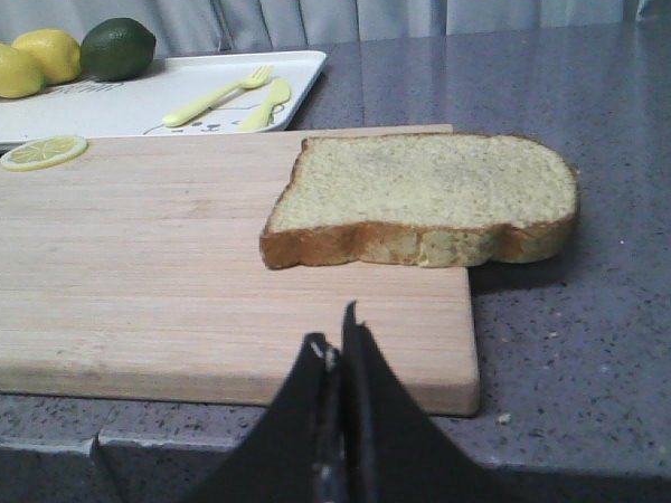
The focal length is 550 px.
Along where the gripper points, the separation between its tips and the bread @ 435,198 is 14.3 cm.
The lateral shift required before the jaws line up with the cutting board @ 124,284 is 9.6 cm to the left.
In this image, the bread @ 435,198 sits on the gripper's right.
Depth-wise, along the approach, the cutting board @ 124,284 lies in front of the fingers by 12.6 cm.
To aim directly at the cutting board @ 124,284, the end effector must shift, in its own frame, down.
